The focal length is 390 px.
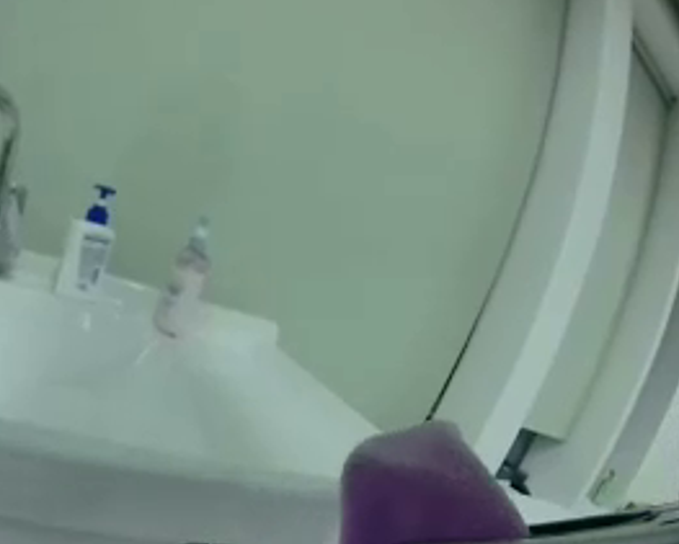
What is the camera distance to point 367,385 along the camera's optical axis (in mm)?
1135

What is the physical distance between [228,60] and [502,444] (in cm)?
134.1

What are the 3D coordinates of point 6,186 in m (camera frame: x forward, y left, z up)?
(0.400, 0.427, 0.140)

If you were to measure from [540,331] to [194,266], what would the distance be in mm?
1083

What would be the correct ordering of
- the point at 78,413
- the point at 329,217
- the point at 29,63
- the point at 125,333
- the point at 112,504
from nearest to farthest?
the point at 112,504 → the point at 78,413 → the point at 125,333 → the point at 29,63 → the point at 329,217

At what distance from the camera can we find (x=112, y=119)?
0.68 meters

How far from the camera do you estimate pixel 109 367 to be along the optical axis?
454mm

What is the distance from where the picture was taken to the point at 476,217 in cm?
124.5

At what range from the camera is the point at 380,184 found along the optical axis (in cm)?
104.1

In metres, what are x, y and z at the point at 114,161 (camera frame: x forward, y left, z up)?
(0.697, 0.430, 0.244)

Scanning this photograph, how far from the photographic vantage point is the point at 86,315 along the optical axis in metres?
0.46

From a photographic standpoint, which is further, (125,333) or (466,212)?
(466,212)

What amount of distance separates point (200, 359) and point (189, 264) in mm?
147

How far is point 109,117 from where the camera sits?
26.82 inches

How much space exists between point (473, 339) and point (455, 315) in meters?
0.13

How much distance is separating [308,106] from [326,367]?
65.1 cm

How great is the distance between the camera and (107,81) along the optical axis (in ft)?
2.20

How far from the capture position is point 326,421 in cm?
41.2

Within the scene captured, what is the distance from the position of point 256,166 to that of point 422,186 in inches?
18.56

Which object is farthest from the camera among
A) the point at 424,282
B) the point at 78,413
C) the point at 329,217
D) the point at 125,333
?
the point at 424,282

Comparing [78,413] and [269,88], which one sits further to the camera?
[269,88]

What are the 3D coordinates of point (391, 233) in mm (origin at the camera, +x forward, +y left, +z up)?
(1083, -136, 102)

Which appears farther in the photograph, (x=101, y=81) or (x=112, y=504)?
(x=101, y=81)
